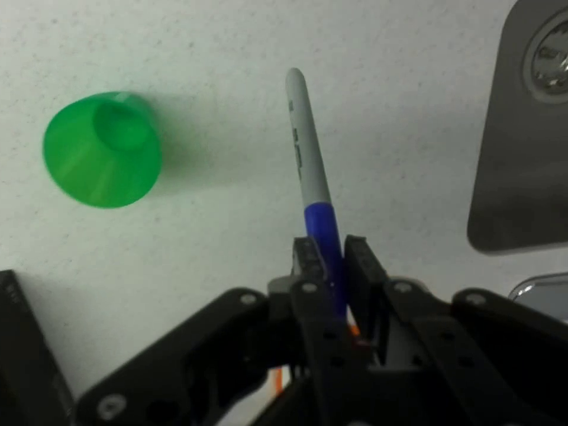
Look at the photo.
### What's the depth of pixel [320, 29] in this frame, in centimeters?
34.4 cm

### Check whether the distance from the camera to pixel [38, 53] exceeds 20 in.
no

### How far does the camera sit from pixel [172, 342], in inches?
4.0 in

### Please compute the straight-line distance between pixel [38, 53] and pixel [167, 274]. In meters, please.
0.225 m

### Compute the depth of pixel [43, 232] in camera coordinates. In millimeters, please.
387 mm

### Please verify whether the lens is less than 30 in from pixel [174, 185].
yes

